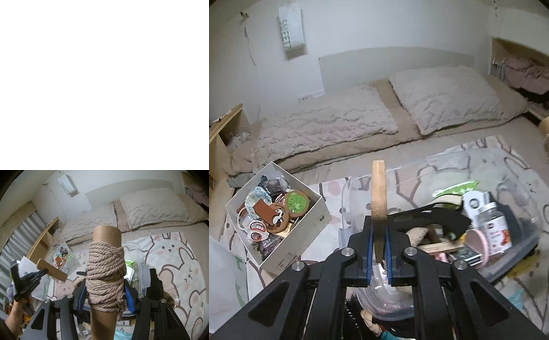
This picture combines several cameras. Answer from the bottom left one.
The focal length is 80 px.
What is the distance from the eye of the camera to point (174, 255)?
37.3 cm

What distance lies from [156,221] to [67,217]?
1.183 metres

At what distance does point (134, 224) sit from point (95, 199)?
2.025 ft

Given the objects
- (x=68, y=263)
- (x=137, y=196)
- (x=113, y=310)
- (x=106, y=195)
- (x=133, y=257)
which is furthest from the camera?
(x=106, y=195)

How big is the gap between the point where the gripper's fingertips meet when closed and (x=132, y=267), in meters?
0.257

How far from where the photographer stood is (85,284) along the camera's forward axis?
97mm

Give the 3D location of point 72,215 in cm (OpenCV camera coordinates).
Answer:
(-47.5, -65.7, 99.1)

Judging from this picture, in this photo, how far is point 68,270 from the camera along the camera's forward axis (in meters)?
0.410

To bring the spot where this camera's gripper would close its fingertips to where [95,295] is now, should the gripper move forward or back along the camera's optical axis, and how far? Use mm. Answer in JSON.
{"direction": "back", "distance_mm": 44}

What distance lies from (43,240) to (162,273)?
1412 mm

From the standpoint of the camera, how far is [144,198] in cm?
51.3

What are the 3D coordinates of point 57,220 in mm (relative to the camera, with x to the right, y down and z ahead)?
(-752, -622, 979)

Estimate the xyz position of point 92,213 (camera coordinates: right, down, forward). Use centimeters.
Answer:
(-13.4, -50.0, 76.0)

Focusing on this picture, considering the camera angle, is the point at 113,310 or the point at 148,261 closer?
the point at 113,310

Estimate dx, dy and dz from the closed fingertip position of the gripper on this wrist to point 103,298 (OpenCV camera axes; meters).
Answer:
(-0.003, 0.005, -0.048)

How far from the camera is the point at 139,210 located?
0.536 m

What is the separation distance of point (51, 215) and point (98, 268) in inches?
55.96

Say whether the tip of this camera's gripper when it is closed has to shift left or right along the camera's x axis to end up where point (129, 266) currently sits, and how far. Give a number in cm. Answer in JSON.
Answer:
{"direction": "right", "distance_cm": 10.8}

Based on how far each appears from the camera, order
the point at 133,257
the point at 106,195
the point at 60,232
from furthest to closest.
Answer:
1. the point at 60,232
2. the point at 106,195
3. the point at 133,257

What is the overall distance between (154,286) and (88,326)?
413 mm

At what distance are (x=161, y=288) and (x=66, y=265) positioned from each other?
0.502 m

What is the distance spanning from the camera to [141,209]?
527 millimetres

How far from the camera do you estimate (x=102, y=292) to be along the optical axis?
83 mm

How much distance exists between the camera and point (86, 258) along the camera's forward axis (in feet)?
2.158

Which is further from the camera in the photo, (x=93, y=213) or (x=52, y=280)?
(x=93, y=213)

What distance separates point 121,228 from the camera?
2.127 feet

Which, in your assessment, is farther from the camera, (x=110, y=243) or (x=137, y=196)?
(x=137, y=196)
